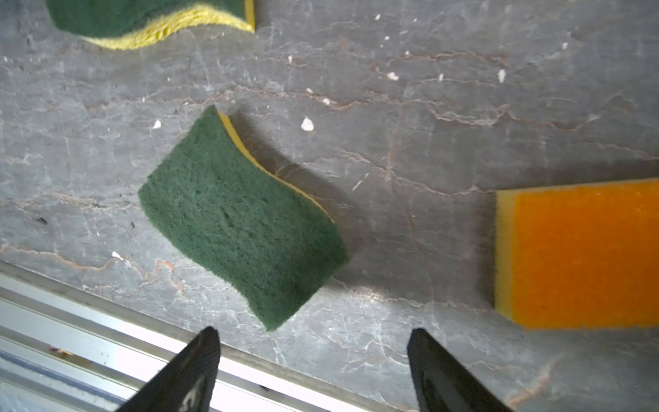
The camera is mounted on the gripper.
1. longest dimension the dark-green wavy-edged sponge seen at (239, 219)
0.109 metres.
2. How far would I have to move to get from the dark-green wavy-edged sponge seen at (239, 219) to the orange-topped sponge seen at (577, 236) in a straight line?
0.177 metres.
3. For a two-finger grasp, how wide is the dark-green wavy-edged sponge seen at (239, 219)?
0.065 metres.
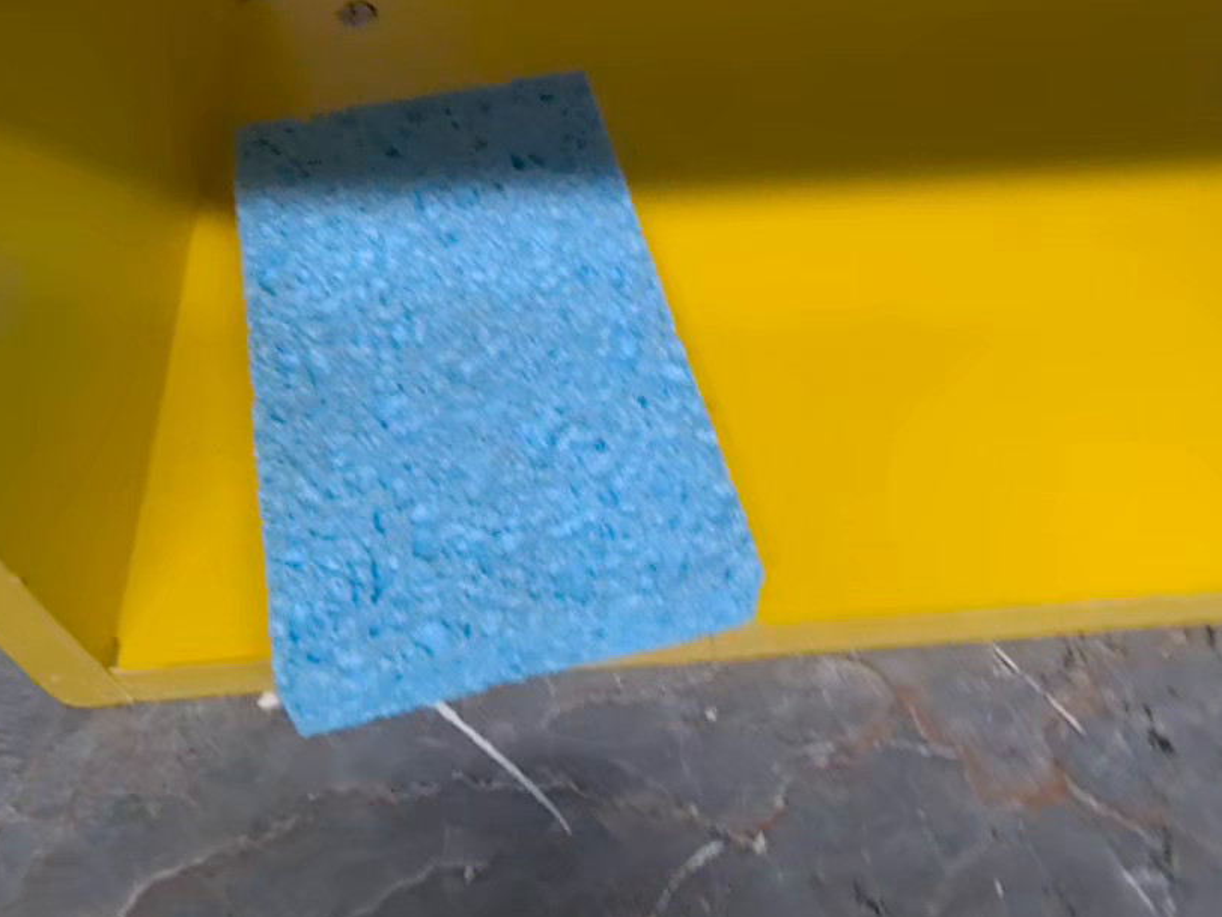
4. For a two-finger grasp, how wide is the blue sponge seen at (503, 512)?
0.075 metres.
